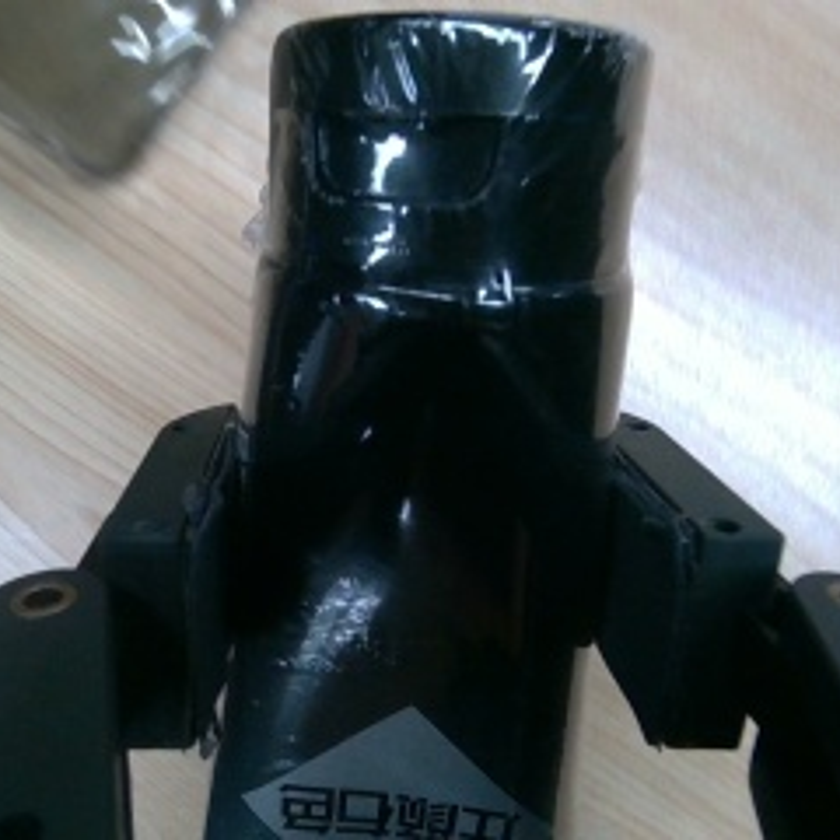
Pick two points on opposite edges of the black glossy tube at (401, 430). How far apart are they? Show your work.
Actual size ~ 3.6 cm
Opposite edges: (246, 417), (602, 448)
Size in the image = sqrt((602 - 246)**2 + (448 - 417)**2) = 357 px
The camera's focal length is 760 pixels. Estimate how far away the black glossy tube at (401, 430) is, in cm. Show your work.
Distance = focal length * actual size / size in the image = 760 * 3.6 / 357 = 7.7 cm
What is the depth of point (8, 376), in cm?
19.6
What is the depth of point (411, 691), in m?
0.076
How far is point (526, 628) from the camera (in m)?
0.077
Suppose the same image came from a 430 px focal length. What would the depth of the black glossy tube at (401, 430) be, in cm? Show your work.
Distance = focal length * actual size / size in the image = 430 * 3.6 / 357 = 4.3 cm
